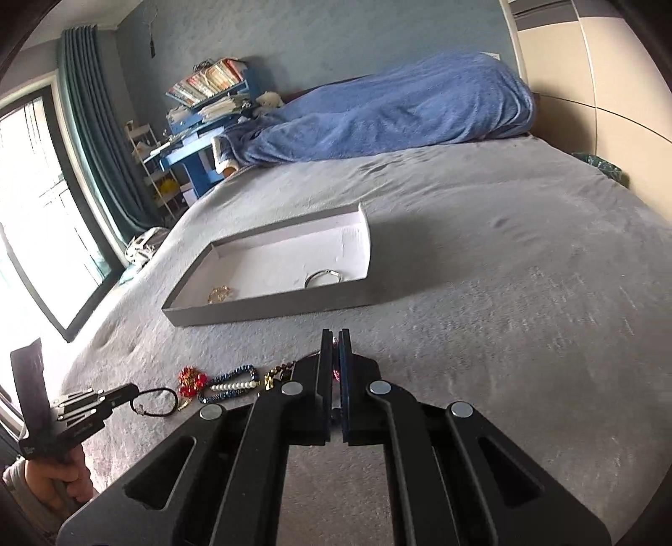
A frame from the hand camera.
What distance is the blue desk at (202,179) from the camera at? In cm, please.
Its depth is about 182.5 cm.
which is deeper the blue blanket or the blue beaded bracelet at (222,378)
The blue blanket is the more distant one.
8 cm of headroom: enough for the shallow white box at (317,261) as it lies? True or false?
true
